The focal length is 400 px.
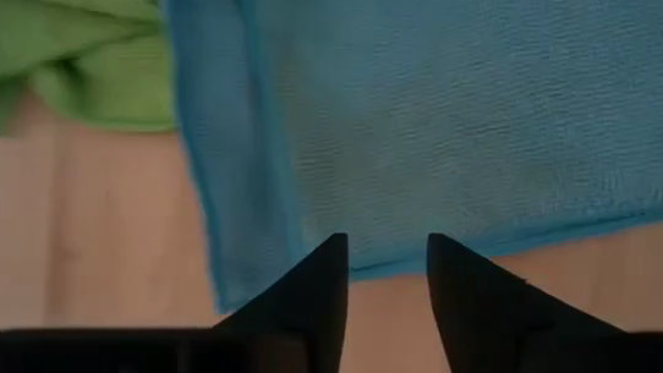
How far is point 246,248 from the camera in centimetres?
16.0

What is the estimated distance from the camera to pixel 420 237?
0.142m

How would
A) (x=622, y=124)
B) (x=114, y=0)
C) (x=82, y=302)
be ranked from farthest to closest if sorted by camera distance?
1. (x=82, y=302)
2. (x=114, y=0)
3. (x=622, y=124)

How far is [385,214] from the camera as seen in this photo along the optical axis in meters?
0.145

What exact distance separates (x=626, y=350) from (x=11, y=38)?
221 millimetres

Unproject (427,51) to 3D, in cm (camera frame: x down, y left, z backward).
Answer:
(-4.8, -3.5, -14.0)

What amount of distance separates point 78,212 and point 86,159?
24mm

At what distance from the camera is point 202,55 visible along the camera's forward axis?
154 mm

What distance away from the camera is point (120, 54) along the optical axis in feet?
0.547

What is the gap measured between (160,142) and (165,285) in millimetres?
61

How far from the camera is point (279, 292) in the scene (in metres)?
0.071

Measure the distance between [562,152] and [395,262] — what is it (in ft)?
0.226

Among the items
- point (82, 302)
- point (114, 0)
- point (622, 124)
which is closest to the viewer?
point (622, 124)

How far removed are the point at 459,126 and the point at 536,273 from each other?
0.058 m

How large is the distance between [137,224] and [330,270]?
0.127 m

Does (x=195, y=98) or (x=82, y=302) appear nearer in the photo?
(x=195, y=98)

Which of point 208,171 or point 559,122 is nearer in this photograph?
point 559,122

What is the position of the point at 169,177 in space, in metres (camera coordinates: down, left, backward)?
(-0.004, 0.068, -0.171)

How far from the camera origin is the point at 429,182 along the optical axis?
14.0 cm

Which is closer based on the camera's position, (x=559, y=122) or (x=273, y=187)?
(x=559, y=122)

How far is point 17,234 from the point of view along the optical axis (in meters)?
0.193

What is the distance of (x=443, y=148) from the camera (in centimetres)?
13.9

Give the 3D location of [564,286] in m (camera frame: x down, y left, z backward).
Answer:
(0.035, -0.080, -0.131)
